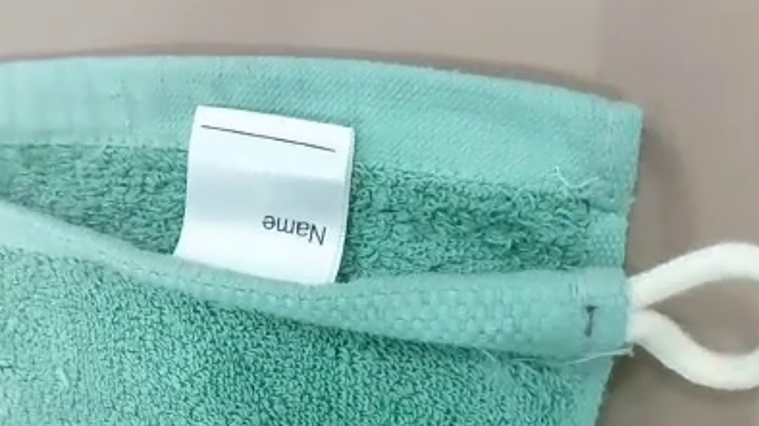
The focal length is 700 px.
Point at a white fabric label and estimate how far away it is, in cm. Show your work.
Location: (266, 176)
Endpoints: (255, 275), (277, 116)
Apparent size = √((277 − 255)² + (275 − 116)²) = 161 px
True size ≈ 2.9 cm
Distance = focal length × true size / apparent size = 700 × 2.9 / 161 = 12.6 cm
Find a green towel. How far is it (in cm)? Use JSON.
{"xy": [81, 399], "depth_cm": 14.5}
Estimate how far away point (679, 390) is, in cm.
13.2
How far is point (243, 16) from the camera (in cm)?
11.3
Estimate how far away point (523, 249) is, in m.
0.119
